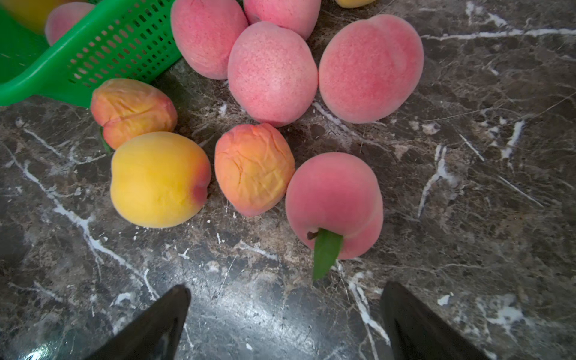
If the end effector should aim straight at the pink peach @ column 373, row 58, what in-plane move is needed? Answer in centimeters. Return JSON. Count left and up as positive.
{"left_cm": -6.0, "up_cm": 9.5}
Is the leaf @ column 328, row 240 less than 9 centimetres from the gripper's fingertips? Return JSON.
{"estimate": true}
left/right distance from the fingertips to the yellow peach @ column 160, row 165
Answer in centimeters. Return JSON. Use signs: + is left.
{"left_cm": 10.1}
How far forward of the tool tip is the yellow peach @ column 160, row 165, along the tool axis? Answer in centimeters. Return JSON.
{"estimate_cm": 8.3}
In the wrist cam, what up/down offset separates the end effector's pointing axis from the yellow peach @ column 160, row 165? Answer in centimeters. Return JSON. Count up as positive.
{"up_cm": 2.5}
